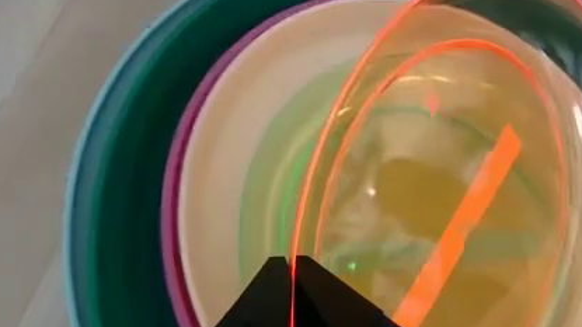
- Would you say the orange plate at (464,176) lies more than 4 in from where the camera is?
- yep
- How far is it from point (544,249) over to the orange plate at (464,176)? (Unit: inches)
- Just about 1.7 in.
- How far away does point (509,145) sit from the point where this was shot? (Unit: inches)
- Maybe 7.3 in.
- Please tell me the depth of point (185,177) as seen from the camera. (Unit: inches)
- About 6.0 in.
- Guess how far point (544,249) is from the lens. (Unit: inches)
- I'd estimate 7.2 in.
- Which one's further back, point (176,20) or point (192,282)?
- Point (176,20) sits farther back.
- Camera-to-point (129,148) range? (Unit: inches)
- I'd say 5.9 in.
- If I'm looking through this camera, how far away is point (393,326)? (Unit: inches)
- The camera is 2.8 in from point (393,326).
